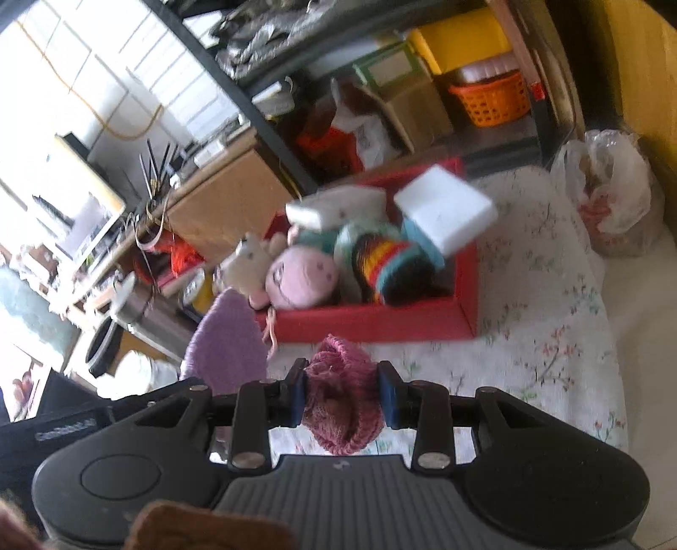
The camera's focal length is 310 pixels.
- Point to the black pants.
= No black pants in view.
